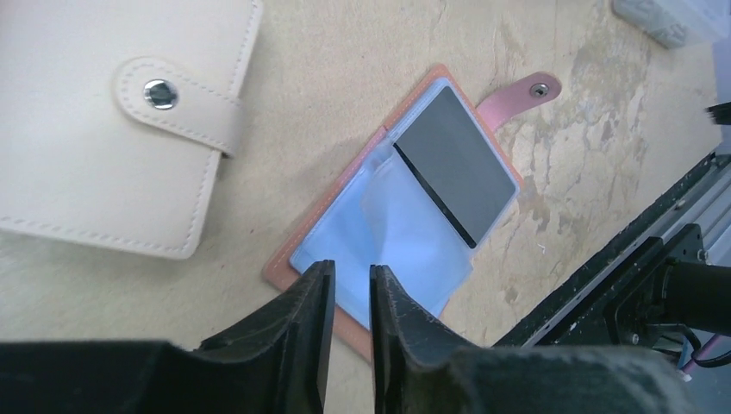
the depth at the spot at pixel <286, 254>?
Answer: ~178 mm
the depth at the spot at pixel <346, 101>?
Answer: ~195 mm
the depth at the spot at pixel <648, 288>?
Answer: ~356 mm
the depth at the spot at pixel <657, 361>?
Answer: ~32 mm
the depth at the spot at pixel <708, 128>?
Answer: ~459 mm
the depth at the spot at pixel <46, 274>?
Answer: ~133 mm
